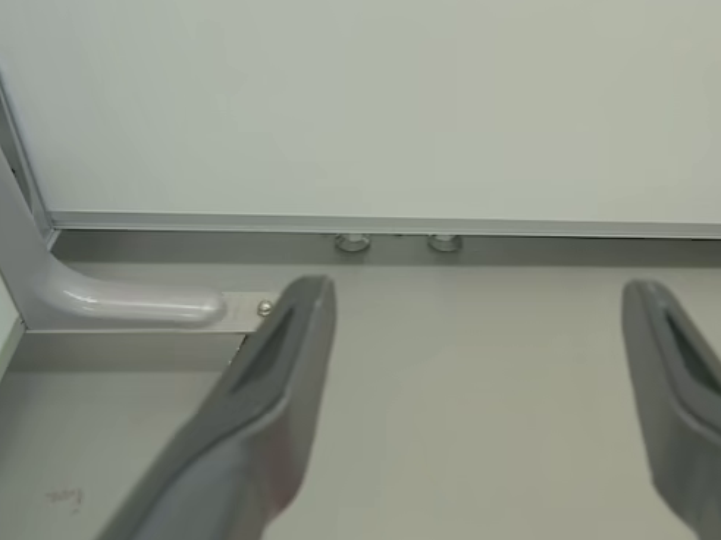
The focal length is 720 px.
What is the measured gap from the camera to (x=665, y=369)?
0.083 m

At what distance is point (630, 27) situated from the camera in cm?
56.1

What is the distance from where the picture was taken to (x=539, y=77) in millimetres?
593

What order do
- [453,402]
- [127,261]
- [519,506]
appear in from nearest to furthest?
[519,506]
[453,402]
[127,261]

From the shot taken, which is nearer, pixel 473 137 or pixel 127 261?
pixel 473 137

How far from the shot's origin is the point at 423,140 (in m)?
0.636

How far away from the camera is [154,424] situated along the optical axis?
0.618 meters

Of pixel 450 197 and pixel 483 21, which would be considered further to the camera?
pixel 450 197

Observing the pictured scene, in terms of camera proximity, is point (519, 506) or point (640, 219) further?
point (640, 219)

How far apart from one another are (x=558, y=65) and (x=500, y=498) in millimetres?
360

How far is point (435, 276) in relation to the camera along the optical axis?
754 millimetres

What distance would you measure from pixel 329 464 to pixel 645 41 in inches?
17.09

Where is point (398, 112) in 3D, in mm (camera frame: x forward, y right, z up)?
(616, 35, 136)

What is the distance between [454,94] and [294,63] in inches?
5.30

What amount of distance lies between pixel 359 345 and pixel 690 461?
23.94 inches

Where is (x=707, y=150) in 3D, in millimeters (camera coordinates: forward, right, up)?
(640, 328, 114)

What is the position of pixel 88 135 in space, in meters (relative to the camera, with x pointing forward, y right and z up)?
(0.634, -0.225, 0.114)

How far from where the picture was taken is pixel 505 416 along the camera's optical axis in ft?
2.034

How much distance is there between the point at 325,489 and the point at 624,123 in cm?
40.6

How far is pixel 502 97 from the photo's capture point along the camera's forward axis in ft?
1.991

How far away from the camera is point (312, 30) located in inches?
22.36

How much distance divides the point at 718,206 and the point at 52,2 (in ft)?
2.022

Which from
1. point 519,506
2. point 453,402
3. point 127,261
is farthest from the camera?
point 127,261
